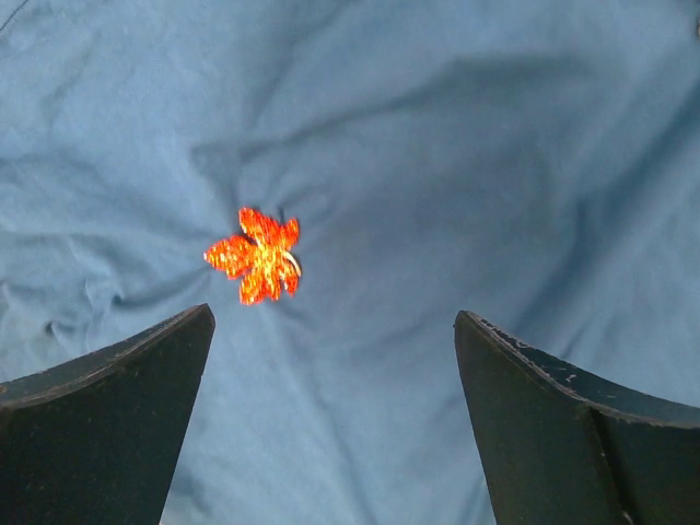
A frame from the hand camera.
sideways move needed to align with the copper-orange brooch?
left by 0.039 meters
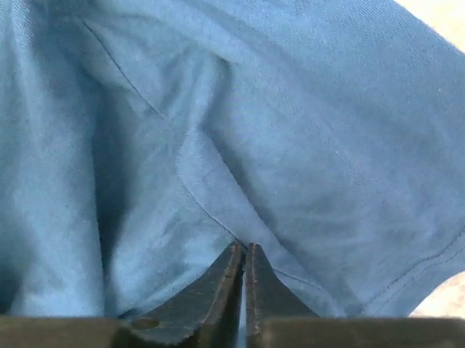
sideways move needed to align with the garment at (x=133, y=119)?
left by 0.042 meters
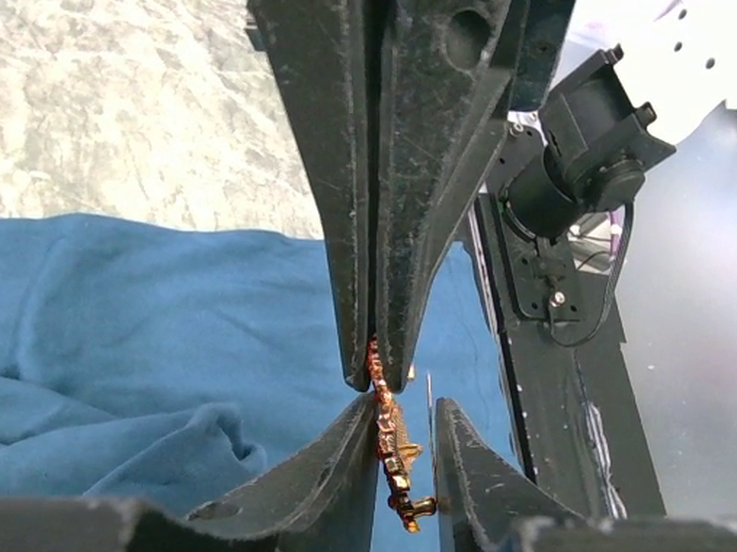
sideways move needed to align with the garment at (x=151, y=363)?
left by 0.151 meters
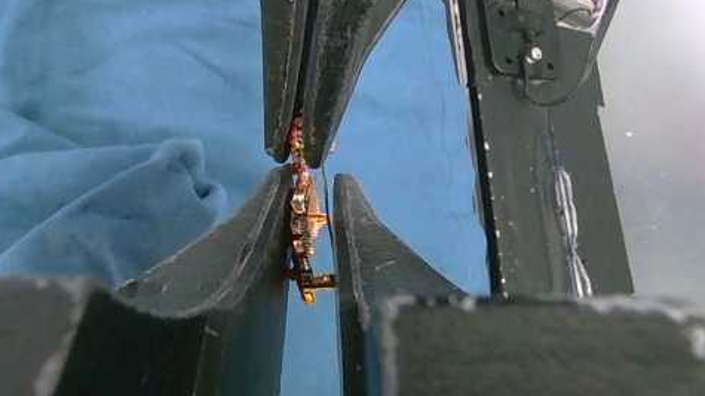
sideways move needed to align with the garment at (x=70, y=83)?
left by 0.141 meters
